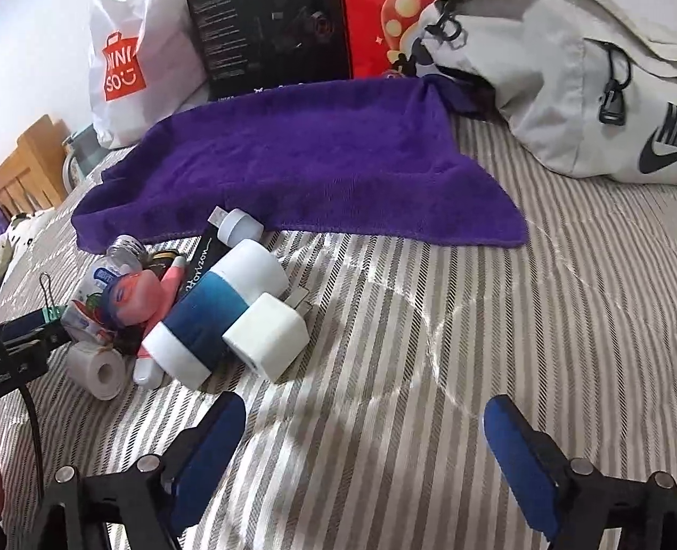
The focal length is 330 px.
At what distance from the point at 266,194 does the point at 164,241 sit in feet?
0.338

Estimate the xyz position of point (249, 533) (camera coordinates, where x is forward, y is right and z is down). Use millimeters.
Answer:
(99, -39, 103)

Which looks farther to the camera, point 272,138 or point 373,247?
point 272,138

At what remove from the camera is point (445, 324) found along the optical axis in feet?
0.496

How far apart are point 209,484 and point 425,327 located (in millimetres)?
117

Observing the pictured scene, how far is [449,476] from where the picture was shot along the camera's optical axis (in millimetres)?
105

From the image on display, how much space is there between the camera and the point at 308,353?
153mm

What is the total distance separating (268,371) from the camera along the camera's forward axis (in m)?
0.134

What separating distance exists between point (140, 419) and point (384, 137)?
27.9 centimetres

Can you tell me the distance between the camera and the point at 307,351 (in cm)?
15.4

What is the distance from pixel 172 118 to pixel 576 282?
0.459 m

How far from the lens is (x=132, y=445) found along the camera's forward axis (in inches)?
5.09

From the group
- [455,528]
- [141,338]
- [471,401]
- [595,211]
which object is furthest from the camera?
[595,211]

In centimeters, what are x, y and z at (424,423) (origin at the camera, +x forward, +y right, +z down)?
(12.2, 3.5, 6.1)

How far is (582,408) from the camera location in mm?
110

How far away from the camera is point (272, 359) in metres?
0.132

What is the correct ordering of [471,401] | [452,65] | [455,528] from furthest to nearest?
[452,65] → [471,401] → [455,528]

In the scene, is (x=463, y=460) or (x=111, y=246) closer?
(x=463, y=460)

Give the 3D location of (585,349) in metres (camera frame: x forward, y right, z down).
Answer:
(0.128, 0.124, 0.035)

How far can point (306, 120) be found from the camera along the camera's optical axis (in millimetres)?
324

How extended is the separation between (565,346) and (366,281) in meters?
0.111

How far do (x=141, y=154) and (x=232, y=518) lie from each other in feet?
1.215

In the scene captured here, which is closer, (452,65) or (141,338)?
(141,338)
